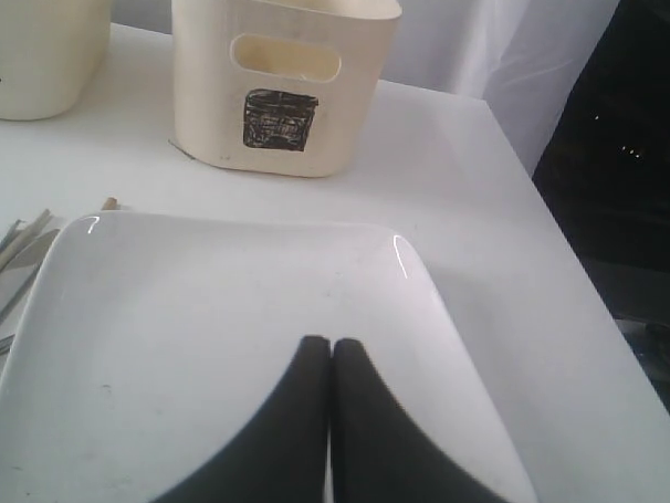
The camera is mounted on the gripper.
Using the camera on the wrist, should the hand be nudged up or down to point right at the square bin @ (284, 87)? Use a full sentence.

Seen from the hand camera, aiming at the square bin calls for a shift up.

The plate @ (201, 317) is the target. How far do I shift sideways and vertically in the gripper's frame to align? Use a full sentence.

In gripper coordinates, pointing the fingers straight at the plate @ (201, 317) calls for a shift of 7.8 cm left and 9.7 cm down.

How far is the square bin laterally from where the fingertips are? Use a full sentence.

The left-right offset of the square bin with respect to the end effector is 3.3 cm left.

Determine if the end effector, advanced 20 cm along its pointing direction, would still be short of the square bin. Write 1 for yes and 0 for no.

1

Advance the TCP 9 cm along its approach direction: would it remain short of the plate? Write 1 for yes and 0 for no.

1

